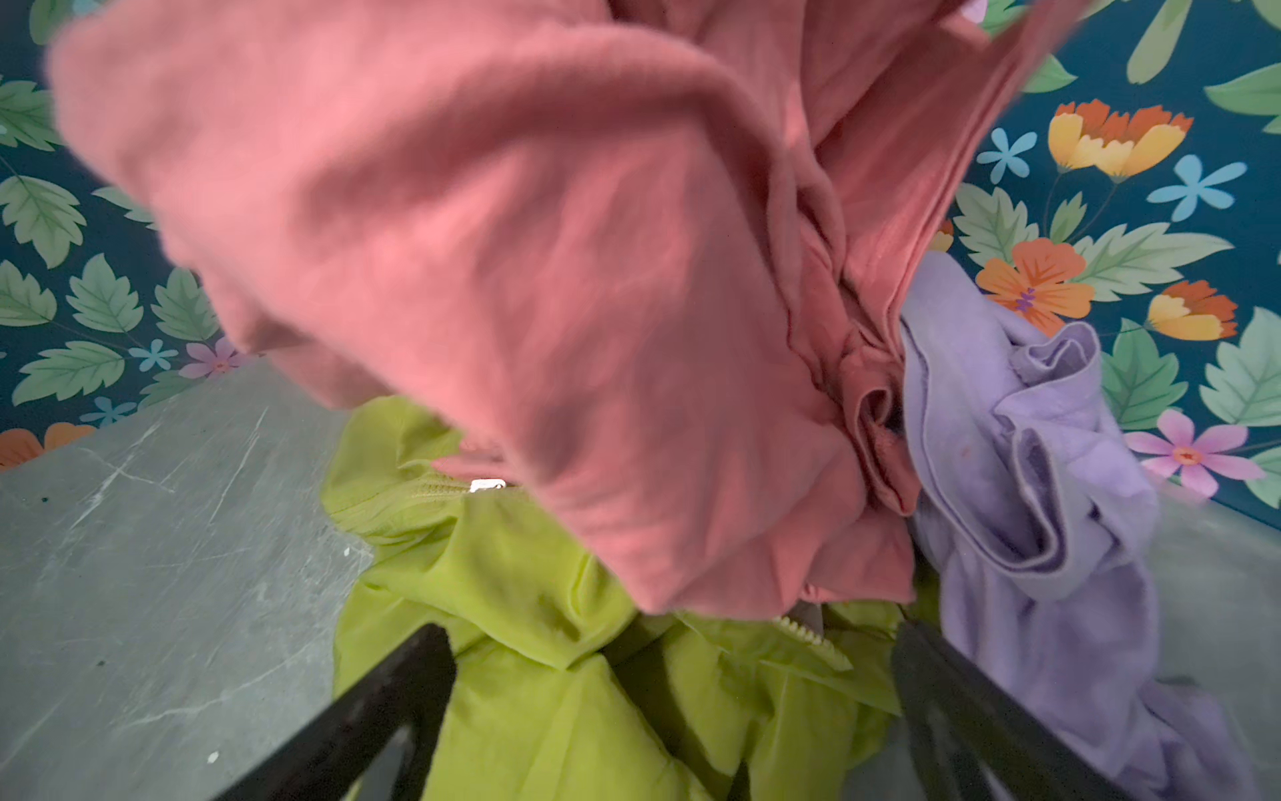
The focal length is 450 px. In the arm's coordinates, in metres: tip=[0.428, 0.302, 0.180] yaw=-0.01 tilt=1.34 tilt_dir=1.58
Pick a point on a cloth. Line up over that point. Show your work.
Cloth: at (607, 702)
Where the gripper would land: (682, 784)
Offset right in the picture: about -0.028 m
Offset up in the picture: about 0.022 m
Picture right, in the arm's axes = (cos(yaw), sin(yaw)) = (cos(-0.01), sin(-0.01)) = (1.000, -0.010)
Picture up, in the arm's axes = (-sin(yaw), cos(yaw)) = (0.010, 1.000)
Move = offset right * picture right + offset up * picture up = -0.028 * (1.000, -0.010) + 0.022 * (0.010, 1.000) = (-0.028, 0.022) m
Goal = tip + move = (0.428, 0.302) + (-0.028, 0.022) = (0.400, 0.324) m
Distance to move = sqrt((-0.028)^2 + 0.022^2) = 0.036 m
Lined up before moving (within 0.02 m)? 0.036 >= 0.02, so no
